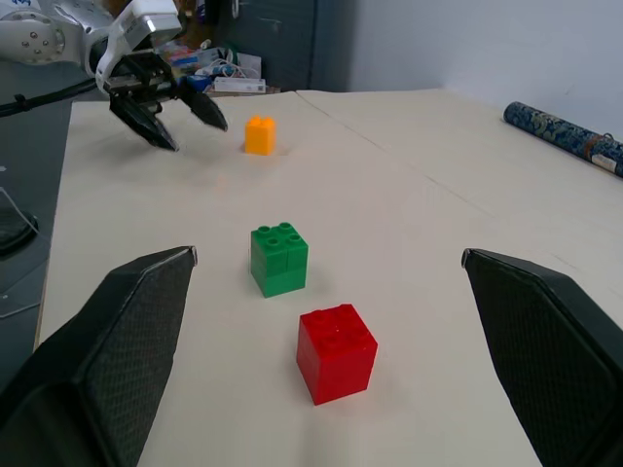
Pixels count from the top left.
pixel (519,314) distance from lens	3.0 inches
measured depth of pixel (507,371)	3.2 inches
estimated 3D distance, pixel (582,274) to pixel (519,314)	11.8 inches
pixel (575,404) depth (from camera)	2.4 inches
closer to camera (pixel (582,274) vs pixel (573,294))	pixel (573,294)
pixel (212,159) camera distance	17.9 inches
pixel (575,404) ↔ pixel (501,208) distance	15.1 inches
